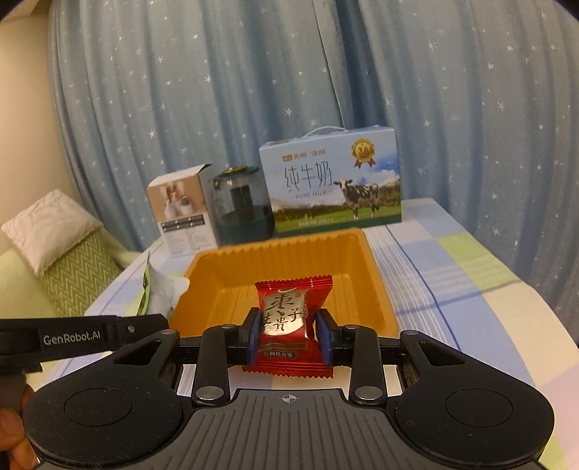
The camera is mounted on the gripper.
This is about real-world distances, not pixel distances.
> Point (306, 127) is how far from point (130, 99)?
79.7cm
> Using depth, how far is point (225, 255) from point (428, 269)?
33.2cm
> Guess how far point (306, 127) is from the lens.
64.8cm
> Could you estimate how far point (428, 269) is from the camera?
39.8cm
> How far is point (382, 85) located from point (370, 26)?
16.9cm
